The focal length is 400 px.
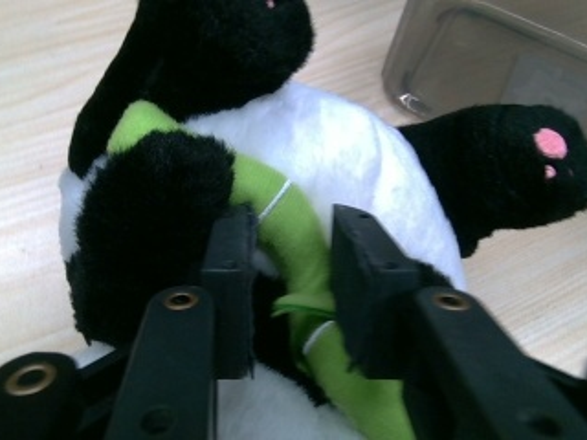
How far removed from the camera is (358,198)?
0.112m

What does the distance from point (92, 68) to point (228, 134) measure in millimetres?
178

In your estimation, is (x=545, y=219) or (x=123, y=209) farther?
(x=545, y=219)

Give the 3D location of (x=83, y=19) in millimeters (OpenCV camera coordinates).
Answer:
(-138, -132, 249)

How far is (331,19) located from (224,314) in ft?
0.850

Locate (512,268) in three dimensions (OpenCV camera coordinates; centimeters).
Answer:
(11.4, 2.5, 21.8)

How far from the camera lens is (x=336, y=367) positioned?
0.096m

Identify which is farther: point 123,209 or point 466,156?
point 466,156

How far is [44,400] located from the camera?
51 mm

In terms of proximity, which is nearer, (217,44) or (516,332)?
(217,44)

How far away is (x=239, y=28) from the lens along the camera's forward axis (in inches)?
4.29

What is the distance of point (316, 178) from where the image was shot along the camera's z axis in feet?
0.355

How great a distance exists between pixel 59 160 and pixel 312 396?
179 millimetres

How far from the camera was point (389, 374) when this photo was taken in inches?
3.23

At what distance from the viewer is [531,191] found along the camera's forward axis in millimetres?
124

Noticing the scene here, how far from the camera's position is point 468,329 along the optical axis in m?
0.065

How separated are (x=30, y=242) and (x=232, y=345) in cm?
16.1
